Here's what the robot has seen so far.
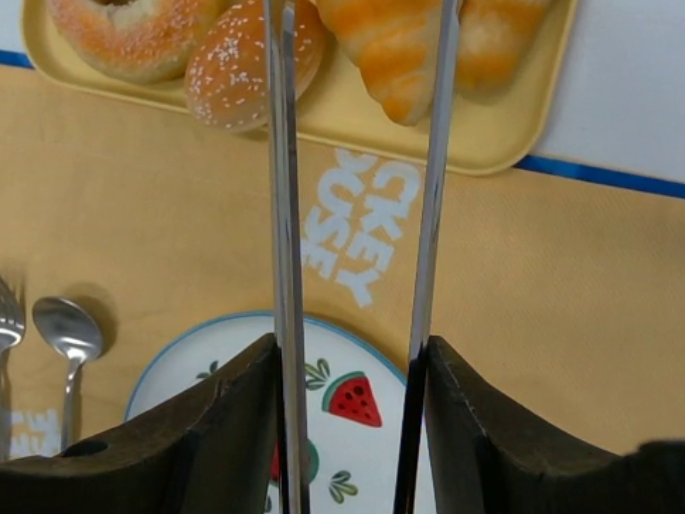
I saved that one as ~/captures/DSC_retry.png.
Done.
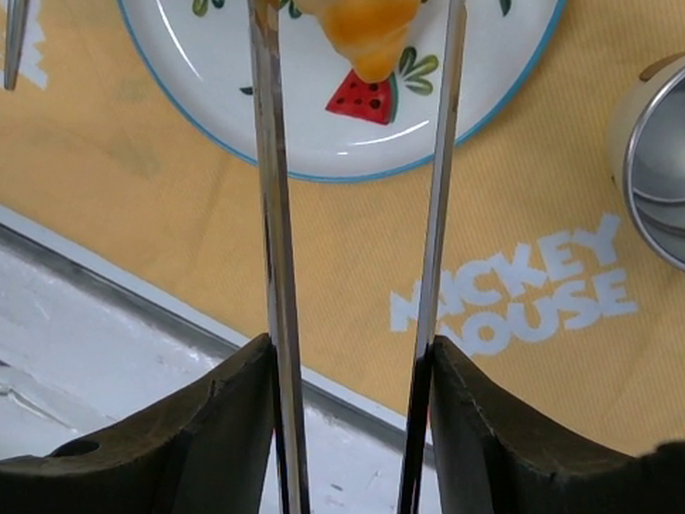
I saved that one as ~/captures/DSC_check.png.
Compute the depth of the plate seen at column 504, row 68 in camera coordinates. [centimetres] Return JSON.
{"estimate_cm": 24}
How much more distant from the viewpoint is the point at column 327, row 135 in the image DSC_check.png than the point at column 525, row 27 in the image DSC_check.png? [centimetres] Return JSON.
{"estimate_cm": 4}
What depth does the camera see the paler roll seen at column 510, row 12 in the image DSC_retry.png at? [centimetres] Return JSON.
{"estimate_cm": 26}
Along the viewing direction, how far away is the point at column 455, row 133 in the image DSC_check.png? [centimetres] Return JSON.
{"estimate_cm": 25}
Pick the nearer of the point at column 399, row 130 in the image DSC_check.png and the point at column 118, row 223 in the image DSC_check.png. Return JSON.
{"estimate": "point at column 399, row 130 in the image DSC_check.png"}
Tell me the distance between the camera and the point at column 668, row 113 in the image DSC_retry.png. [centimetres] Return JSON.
{"estimate_cm": 28}
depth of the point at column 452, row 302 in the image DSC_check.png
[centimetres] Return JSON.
{"estimate_cm": 29}
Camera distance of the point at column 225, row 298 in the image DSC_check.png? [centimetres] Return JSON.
{"estimate_cm": 33}
